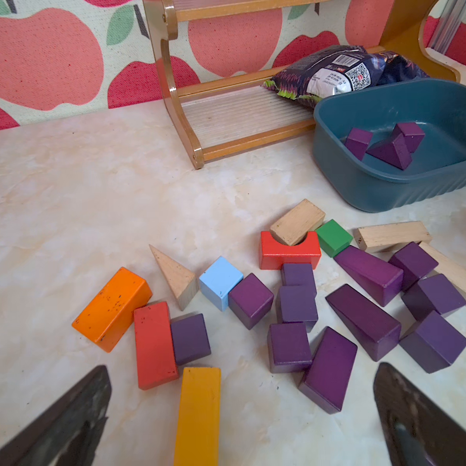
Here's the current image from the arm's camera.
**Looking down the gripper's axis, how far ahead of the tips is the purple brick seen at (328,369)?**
2.8 inches

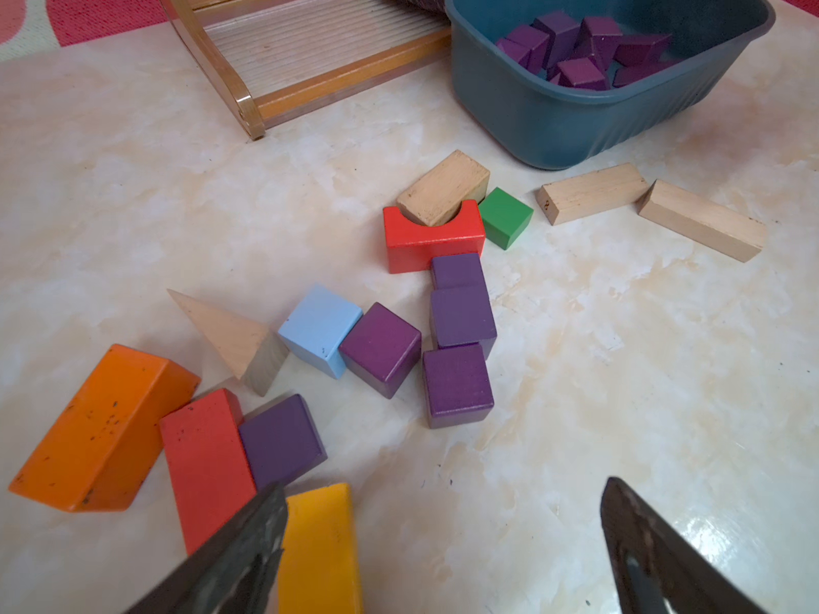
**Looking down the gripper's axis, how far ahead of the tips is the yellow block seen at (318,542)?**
0.8 inches

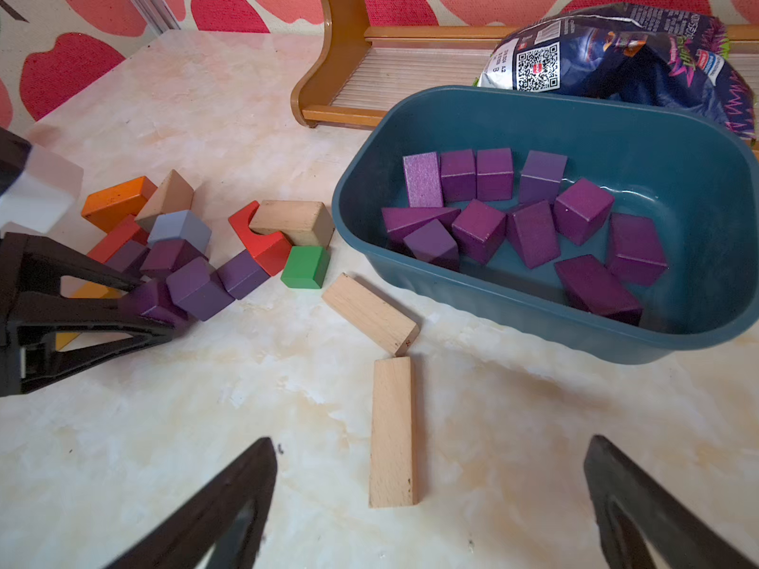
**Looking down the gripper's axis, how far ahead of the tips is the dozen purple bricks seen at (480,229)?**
6.1 inches

